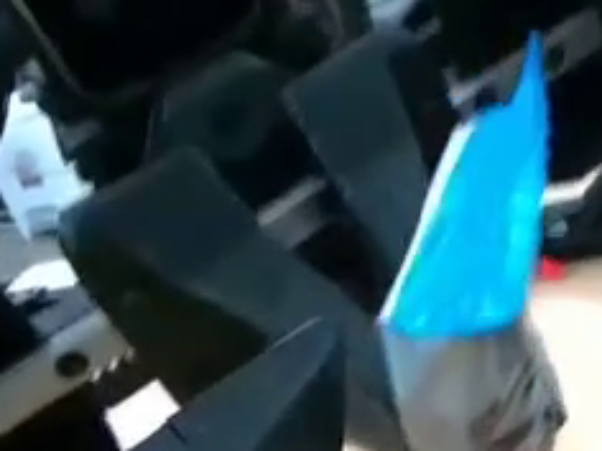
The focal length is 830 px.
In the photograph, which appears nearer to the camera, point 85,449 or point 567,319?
point 85,449

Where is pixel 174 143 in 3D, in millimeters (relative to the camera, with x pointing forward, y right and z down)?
(169, -24, -16)

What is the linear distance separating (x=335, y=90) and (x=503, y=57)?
1.95 inches

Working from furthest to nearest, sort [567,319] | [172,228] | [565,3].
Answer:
[567,319], [565,3], [172,228]

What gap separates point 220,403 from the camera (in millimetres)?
81

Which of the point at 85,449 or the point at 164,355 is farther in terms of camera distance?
the point at 85,449

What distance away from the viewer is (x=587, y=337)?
1.580 ft

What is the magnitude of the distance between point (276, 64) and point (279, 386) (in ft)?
0.352

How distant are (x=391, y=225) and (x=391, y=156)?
1.5 cm

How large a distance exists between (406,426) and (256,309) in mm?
46

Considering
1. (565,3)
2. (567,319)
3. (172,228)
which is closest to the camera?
(172,228)

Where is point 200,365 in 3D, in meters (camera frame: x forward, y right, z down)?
(0.149, -0.017, 0.024)

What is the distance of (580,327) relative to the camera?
49.6cm

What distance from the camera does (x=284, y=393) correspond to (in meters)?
0.082

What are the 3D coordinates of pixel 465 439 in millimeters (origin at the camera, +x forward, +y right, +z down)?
(92, 19, 24)

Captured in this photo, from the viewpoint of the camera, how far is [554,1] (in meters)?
0.175

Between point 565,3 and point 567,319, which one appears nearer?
point 565,3

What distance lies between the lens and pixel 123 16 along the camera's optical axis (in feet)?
0.534

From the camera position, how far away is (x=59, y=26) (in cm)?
15.9

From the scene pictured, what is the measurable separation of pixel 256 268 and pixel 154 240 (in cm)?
1.8

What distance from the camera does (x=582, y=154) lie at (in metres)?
0.193

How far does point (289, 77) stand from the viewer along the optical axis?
173mm
